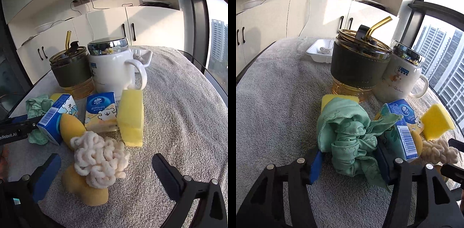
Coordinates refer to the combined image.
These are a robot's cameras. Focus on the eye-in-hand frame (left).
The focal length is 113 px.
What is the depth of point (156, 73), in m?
0.279
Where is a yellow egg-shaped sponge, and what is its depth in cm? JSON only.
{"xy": [70, 128], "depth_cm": 15.2}
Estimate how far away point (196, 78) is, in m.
0.244
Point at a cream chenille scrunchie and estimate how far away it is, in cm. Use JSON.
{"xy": [100, 160], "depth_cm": 10.4}
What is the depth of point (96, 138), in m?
0.119
